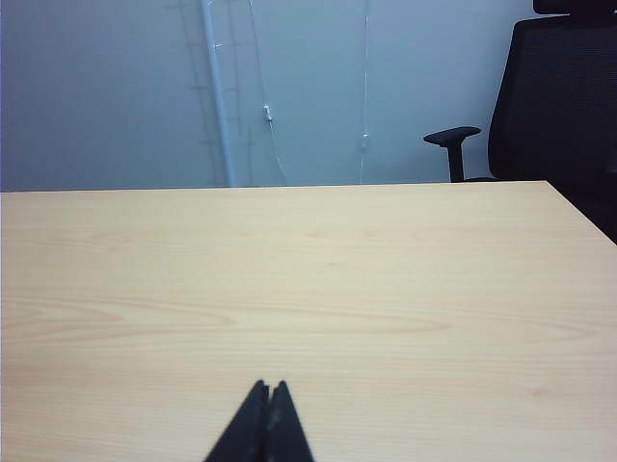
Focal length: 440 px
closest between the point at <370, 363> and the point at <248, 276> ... The point at <370, 363>
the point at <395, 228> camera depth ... 0.58m
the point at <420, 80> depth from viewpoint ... 1.95m
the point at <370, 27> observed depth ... 1.89m
